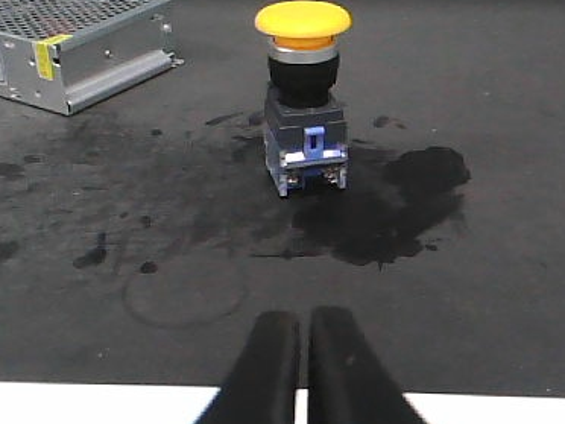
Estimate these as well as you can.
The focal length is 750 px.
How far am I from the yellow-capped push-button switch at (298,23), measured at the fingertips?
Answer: The yellow-capped push-button switch at (298,23) sits 20.1 cm from the gripper's fingertips.
